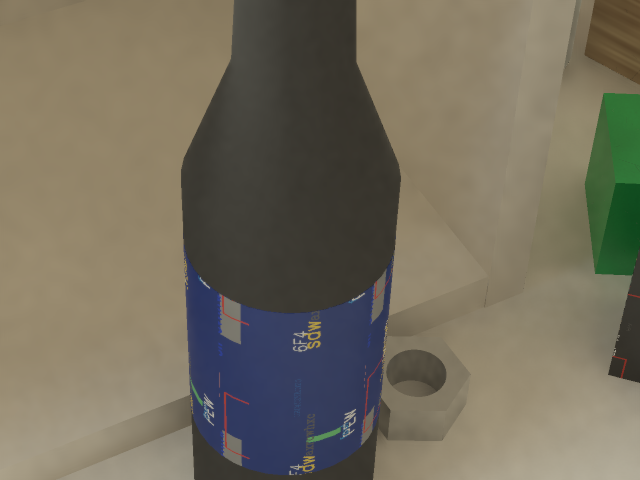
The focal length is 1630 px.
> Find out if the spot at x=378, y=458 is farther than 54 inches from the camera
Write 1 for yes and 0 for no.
0
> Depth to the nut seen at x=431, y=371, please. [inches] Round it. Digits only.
22
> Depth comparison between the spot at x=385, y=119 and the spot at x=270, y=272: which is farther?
spot at x=385, y=119
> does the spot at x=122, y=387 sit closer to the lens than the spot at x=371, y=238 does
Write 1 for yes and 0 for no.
0
